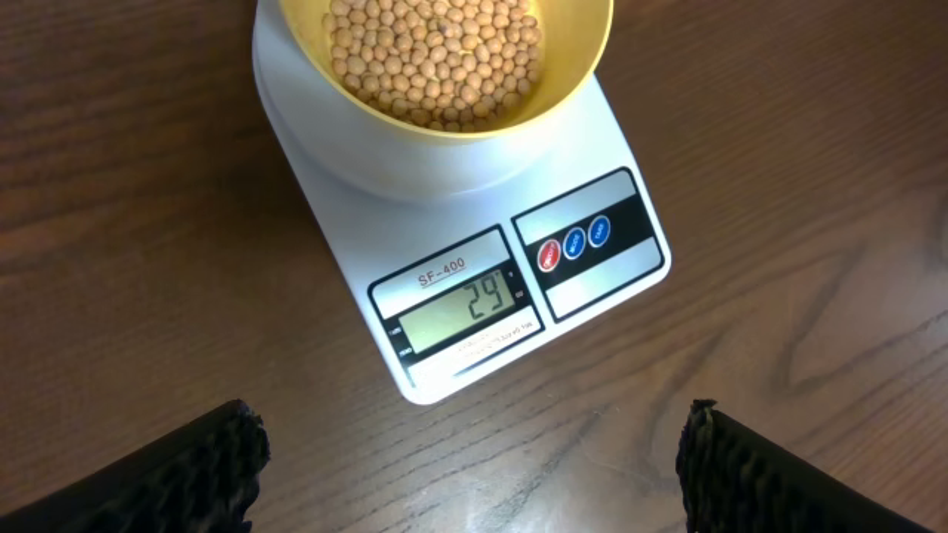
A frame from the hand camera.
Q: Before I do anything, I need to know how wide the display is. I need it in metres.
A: 0.019 meters.
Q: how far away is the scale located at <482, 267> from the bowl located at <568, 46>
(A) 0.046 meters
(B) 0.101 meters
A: B
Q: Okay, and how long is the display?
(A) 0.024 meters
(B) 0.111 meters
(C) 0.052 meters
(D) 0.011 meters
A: C
